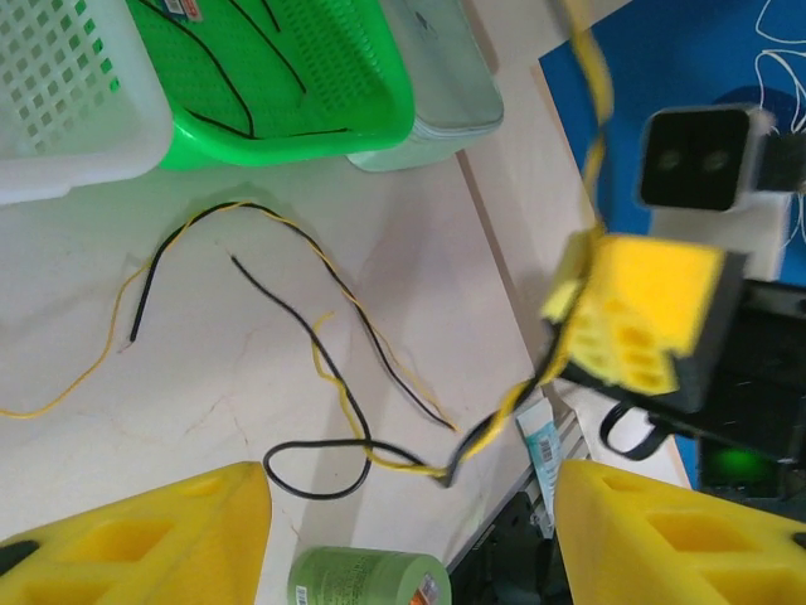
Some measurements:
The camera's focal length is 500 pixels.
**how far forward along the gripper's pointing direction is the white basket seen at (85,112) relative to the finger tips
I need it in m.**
0.206 metres.

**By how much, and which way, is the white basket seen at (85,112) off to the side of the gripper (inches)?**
6.8 inches left.

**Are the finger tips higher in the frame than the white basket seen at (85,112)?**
No.

